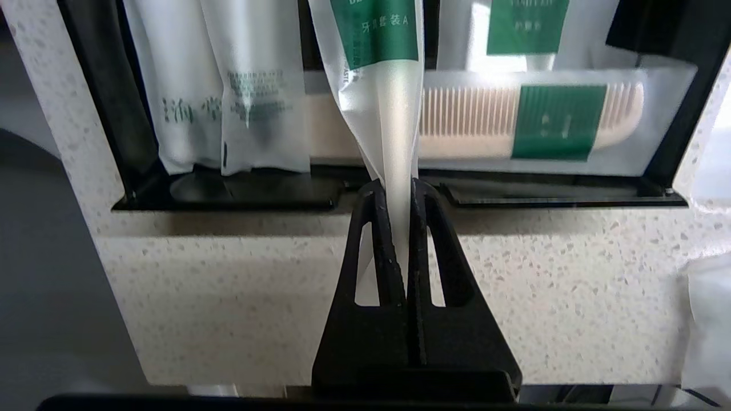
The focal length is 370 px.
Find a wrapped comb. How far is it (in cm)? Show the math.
Location: (531, 123)
Edges: (555, 172), (557, 70)
Size in the image = sqrt((557 - 555)^2 + (172 - 70)^2) = 102 px
Real size ≈ 3.8 cm
Depth = focal length * real size / size in the image = 370 * 3.8 / 102 = 13.8 cm
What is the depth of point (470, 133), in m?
0.143
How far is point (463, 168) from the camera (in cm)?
15.1
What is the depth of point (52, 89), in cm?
16.8
